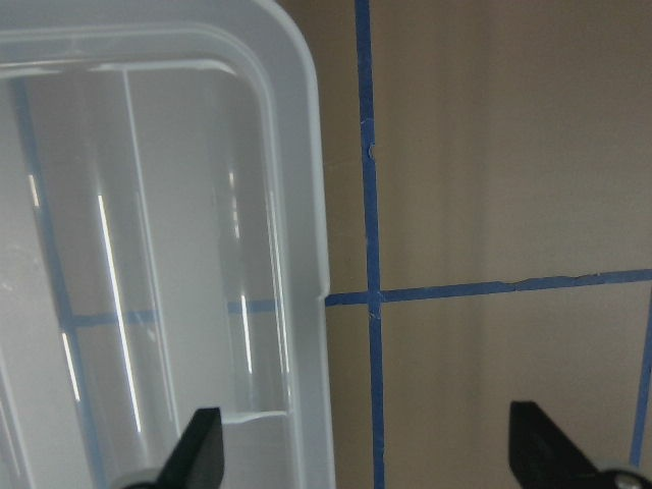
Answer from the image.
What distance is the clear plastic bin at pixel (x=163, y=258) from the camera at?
around 354 mm

